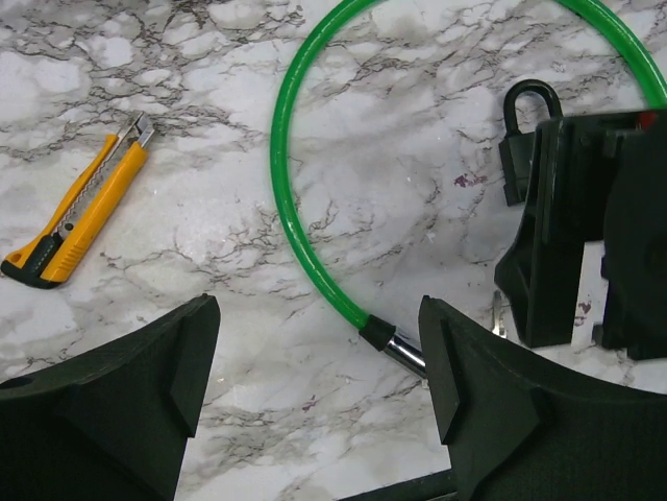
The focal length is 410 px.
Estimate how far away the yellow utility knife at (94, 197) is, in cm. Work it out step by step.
Real span ≈ 13.7 cm
Edge pixels: (24, 283), (153, 128)
Span in the image = sqrt((153 - 24)^2 + (283 - 128)^2) = 202 px
Distance from the camera = focal length * real span / span in the image = 410 * 13.7 / 202 = 27.8 cm
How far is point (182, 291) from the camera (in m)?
0.296
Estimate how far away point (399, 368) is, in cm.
30.5
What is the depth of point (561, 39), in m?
0.307
